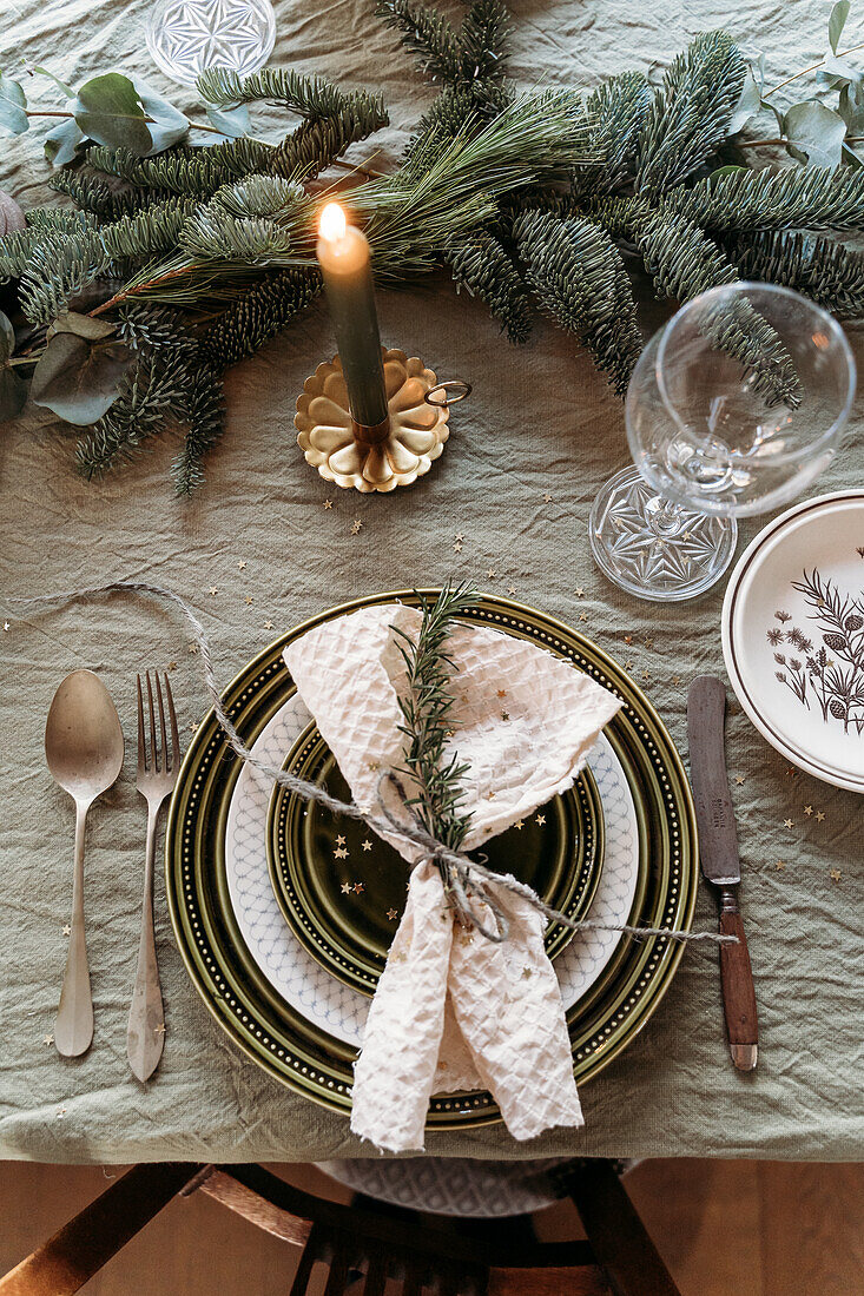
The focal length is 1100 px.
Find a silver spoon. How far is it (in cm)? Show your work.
Position in the image: (85, 781)
Edge pixels: (74, 1057), (85, 670)
Size in pixels = √((85 - 74)² + (1057 - 670)²) = 387 px
Actual size ≈ 21.0 cm
Distance = focal length × actual size / size in pixels = 1100 × 21.0 / 387 = 59.7 cm
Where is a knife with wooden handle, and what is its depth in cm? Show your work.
Position in the image: (723, 858)
Edge pixels: (699, 675), (746, 1068)
Size in pixels = √((746 - 699)² + (1068 - 675)²) = 396 px
Actual size ≈ 20.8 cm
Distance = focal length × actual size / size in pixels = 1100 × 20.8 / 396 = 57.8 cm
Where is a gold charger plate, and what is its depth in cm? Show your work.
Position in the image: (322, 1049)
Edge pixels: (170, 912), (692, 842)
Size in pixels = √((692 - 170)² + (912 - 842)²) = 527 px
Actual size ≈ 26.5 cm
Distance = focal length × actual size / size in pixels = 1100 × 26.5 / 527 = 55.3 cm
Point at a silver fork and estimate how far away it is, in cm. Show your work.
Position in the image: (153, 791)
Edge pixels: (142, 1078), (157, 674)
Size in pixels = √((157 - 142)² + (1078 - 674)²) = 404 px
Actual size ≈ 20.9 cm
Distance = focal length × actual size / size in pixels = 1100 × 20.9 / 404 = 56.9 cm
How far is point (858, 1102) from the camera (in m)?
0.558
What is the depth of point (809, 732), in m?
0.593
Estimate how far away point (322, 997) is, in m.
0.548
